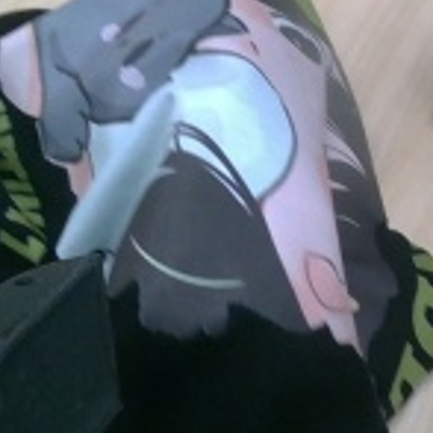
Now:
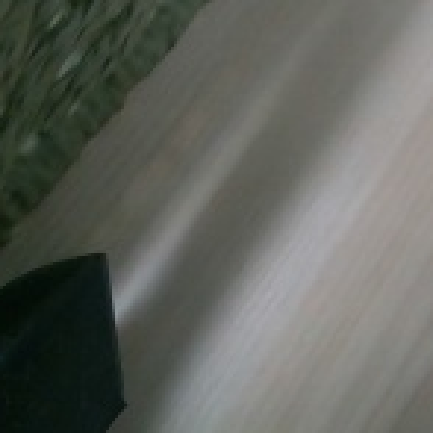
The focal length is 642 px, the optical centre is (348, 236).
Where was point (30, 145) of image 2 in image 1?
out of view
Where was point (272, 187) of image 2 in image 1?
out of view
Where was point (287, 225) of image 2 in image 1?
out of view
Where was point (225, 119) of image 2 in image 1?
out of view
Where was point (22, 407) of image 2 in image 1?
on the gripper
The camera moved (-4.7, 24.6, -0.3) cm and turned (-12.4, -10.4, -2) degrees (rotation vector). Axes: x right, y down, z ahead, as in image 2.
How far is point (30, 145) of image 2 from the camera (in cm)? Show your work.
Match in image 1: out of view, so can't triangulate
Depth by eye ≈ 9.8 cm
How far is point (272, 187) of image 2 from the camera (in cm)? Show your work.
Match in image 1: out of view, so can't triangulate
Depth by eye ≈ 11.9 cm
